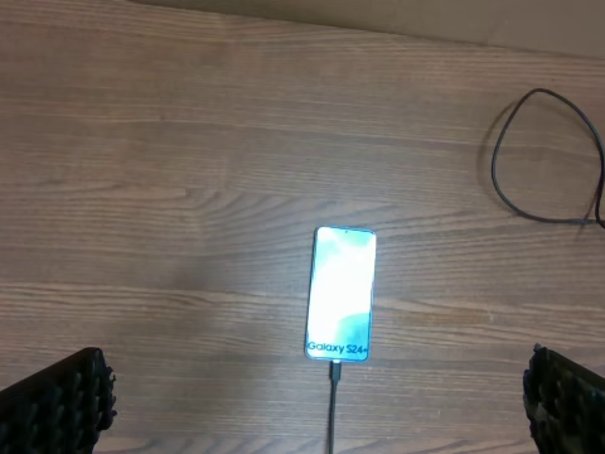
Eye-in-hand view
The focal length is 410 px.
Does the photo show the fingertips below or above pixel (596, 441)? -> above
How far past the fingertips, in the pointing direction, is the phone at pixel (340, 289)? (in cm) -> 34.1
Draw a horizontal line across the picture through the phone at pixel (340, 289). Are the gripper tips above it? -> no
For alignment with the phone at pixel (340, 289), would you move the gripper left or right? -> right
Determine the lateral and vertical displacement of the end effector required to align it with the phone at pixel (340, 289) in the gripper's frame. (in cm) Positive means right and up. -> (4.0, -21.2)
